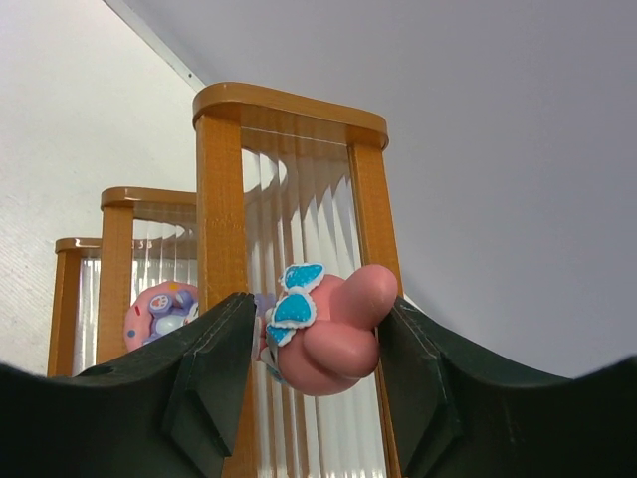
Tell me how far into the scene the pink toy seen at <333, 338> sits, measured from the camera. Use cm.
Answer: 12.0 cm.
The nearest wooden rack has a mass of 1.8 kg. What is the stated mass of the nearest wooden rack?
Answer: 1.8 kg
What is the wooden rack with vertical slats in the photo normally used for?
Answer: It is normally used for holding or displaying items.
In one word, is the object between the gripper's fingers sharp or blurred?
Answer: Sharp
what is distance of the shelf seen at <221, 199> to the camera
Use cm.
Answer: 17.6 cm.
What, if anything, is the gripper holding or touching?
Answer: The gripper is holding a pink figure with a blue and white bow.
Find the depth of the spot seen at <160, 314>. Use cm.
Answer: 25.2 cm.
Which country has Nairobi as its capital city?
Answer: Kenya
